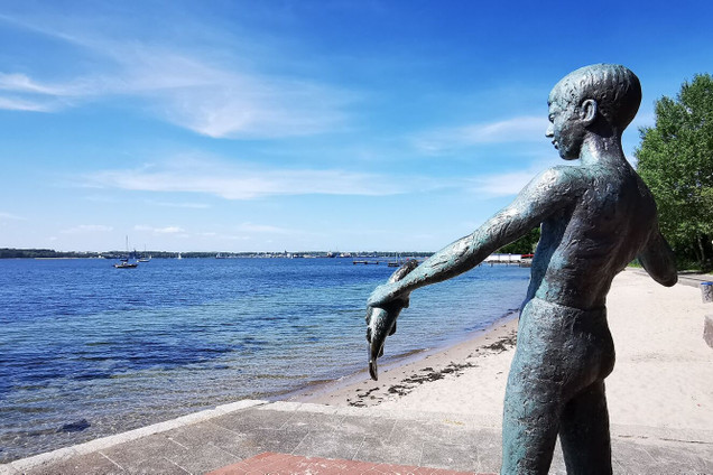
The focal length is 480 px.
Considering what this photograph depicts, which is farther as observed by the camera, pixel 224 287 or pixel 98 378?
pixel 224 287

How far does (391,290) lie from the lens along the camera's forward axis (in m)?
2.21

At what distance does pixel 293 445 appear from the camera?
4.71m

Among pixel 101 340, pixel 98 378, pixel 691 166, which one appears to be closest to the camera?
pixel 98 378

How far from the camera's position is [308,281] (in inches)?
2534

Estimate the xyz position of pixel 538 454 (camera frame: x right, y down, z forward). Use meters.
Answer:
(0.82, 0.98, 2.16)

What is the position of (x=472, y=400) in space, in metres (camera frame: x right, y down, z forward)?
(2.39, 3.36, 9.88)

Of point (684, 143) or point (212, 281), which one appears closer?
point (684, 143)

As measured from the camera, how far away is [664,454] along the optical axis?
4.45 meters

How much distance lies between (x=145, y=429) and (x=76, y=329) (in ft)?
71.1

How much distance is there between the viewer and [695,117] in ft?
108

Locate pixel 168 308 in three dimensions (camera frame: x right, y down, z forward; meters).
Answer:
(-12.79, 4.85, 32.66)

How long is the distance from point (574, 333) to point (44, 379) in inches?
612

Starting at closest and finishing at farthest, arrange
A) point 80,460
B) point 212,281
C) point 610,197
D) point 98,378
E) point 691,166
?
point 610,197 < point 80,460 < point 98,378 < point 691,166 < point 212,281

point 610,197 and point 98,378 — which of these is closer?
point 610,197

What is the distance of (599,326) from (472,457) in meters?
2.68

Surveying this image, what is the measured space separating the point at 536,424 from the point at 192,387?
11.7 m

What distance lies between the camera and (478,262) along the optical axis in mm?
2170

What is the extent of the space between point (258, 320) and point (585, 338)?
2402 centimetres

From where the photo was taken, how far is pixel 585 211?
6.84 ft

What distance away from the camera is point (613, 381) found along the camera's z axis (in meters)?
9.82

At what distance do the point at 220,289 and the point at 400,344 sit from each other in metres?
37.5

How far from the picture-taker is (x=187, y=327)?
23.5m
